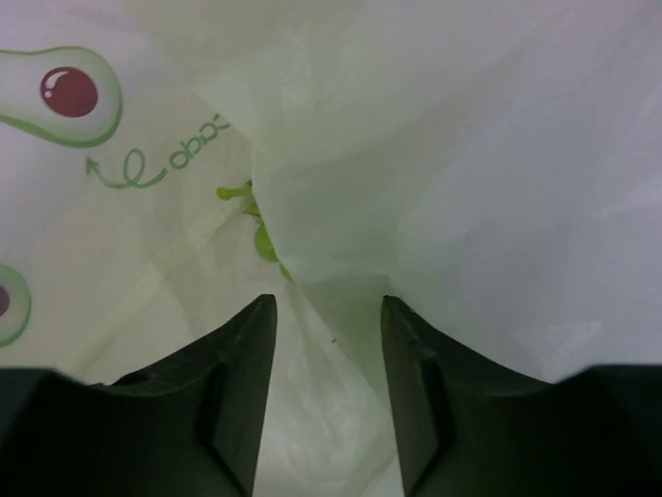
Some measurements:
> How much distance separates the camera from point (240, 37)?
I'd say 19.9cm.
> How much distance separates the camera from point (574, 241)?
I'd say 21.1cm.
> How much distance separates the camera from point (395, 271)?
I'd say 19.9cm.
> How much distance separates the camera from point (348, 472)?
I'd say 20.6cm.
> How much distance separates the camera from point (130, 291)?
I'd say 20.2cm.
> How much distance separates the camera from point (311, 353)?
I'd say 20.4cm.
